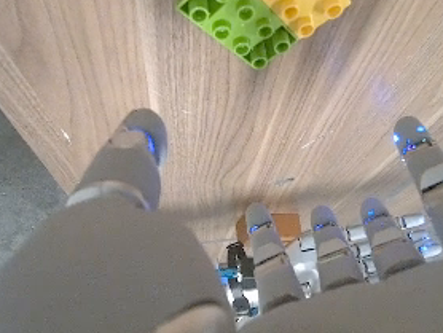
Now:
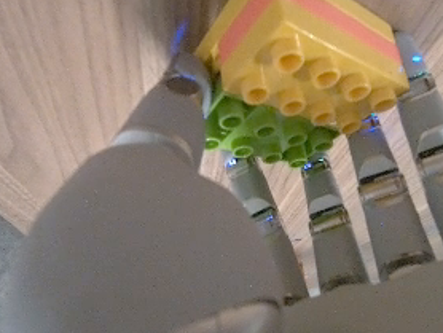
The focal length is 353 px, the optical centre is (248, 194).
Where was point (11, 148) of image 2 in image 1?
[28, 39]
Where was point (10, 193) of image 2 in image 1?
[26, 95]
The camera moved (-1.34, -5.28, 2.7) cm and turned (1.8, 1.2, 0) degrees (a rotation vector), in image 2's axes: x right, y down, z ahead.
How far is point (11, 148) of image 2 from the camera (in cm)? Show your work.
Same point in image 1: (28, 39)
Lens distortion: small, but non-square pixels can throw off triangulation
Estimated depth ≈ 16.8 cm
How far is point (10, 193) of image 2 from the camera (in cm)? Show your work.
Same point in image 1: (26, 95)
Lens distortion: small, but non-square pixels can throw off triangulation
Estimated depth ≈ 20.5 cm
